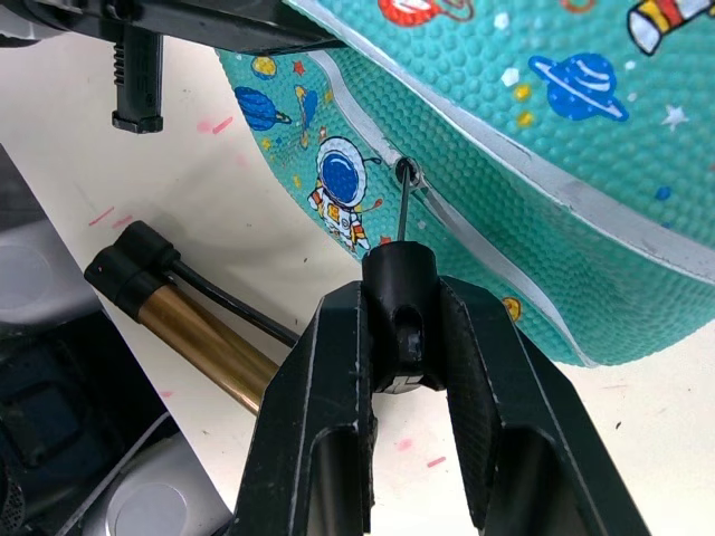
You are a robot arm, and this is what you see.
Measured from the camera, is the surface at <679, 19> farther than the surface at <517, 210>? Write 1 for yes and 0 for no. 0
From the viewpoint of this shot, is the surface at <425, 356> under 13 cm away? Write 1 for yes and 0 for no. 1
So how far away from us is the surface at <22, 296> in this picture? 37.6 cm
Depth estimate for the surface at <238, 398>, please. 24.0 cm
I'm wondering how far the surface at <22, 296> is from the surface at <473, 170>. 41.6 cm
